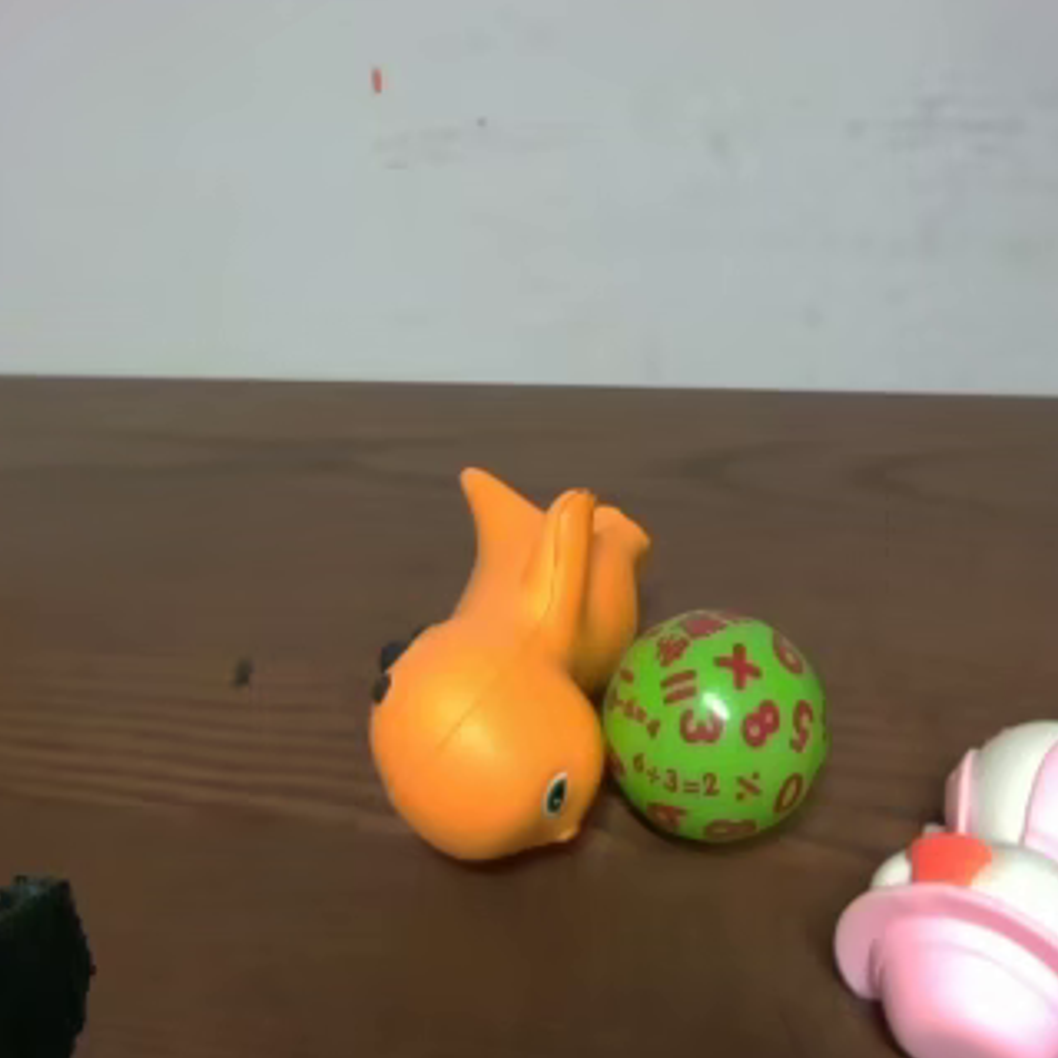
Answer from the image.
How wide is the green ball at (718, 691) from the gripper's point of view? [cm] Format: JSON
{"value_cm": 6.2}
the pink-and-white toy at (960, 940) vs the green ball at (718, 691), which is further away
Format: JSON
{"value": "green ball"}
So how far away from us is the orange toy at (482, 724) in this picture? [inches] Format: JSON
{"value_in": 11.6}
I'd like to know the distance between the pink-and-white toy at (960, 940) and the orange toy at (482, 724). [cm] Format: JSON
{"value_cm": 13.0}
